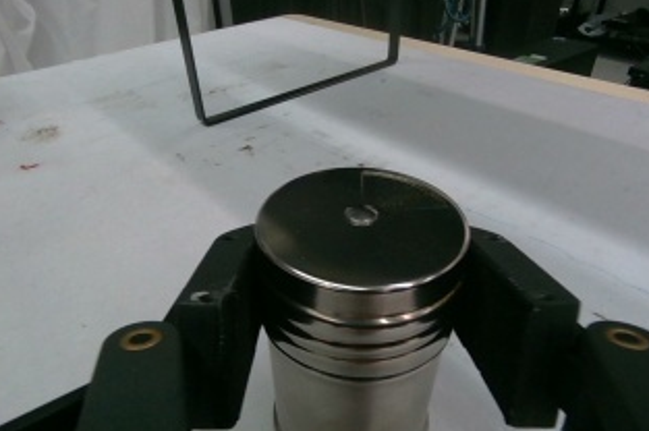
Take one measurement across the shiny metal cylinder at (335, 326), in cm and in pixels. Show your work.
True size ≈ 3.2 cm
Edges: (269, 334), (450, 315)
Apparent size = √((450 − 269)² + (334 − 315)²) = 182 px
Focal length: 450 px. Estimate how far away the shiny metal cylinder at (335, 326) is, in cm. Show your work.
Depth = focal length × true size / apparent size = 450 × 3.2 / 182 = 7.9 cm
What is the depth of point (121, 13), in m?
1.55
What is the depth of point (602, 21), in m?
2.54
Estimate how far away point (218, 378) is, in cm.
7.2
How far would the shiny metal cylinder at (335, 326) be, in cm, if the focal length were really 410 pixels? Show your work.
Depth = focal length × true size / apparent size = 410 × 3.2 / 182 = 7.2 cm
